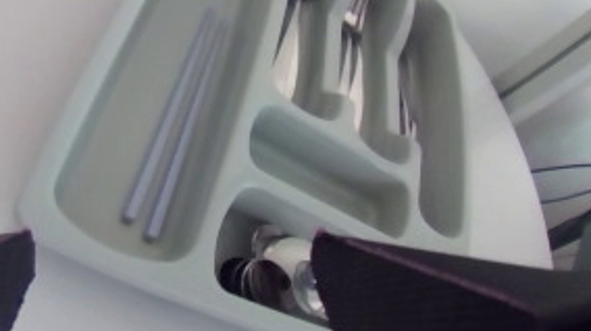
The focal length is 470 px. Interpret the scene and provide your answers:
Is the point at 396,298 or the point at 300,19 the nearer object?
the point at 396,298

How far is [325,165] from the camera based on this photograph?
30.2cm

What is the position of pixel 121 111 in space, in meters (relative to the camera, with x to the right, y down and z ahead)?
(-0.098, -0.031, 0.255)

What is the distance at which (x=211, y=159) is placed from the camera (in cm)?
25.0

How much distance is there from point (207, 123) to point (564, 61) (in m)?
0.502

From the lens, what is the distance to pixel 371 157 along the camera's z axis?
0.300 metres

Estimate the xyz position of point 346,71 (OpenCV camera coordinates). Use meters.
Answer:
(0.043, -0.075, 0.381)

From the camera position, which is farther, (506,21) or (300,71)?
(506,21)

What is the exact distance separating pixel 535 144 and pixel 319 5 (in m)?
0.870

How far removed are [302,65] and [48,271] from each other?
0.777 ft

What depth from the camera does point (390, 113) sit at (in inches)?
14.63

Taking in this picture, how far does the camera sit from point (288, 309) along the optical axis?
0.246 meters

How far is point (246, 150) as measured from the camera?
245 mm

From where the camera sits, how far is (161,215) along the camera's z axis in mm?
241

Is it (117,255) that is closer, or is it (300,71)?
(117,255)

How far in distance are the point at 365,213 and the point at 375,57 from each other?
156 millimetres

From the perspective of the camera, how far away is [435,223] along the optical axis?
0.349 m

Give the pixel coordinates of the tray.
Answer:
[159, 3]
